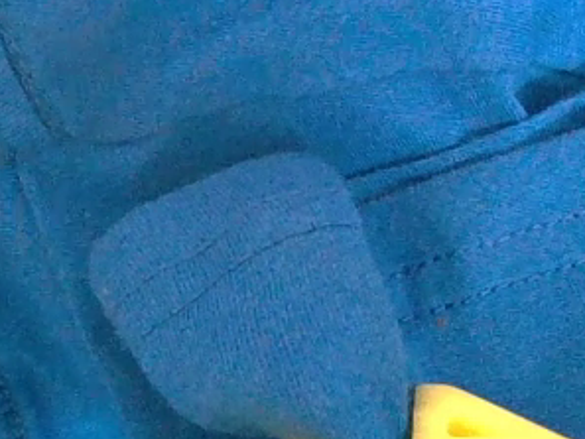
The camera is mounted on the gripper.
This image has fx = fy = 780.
Would the surface at column 12, row 207 be more than 0.2 metres from the camera in this shot?
no
Need to know if the surface at column 237, row 390 is further from the camera than the surface at column 42, row 132.
no
I want to know how far the surface at column 440, row 252 is from the camera.
It's roughly 0.117 metres from the lens.
Tell me the distance from the viewpoint to the surface at column 164, row 373.
Looks like 0.098 metres.
Can you measure the surface at column 12, row 207 to the surface at column 42, row 132?
My estimate is 0.012 metres.
Please tell me the depth of the surface at column 469, row 166 as seen from the camera.
Estimated at 0.118 metres.
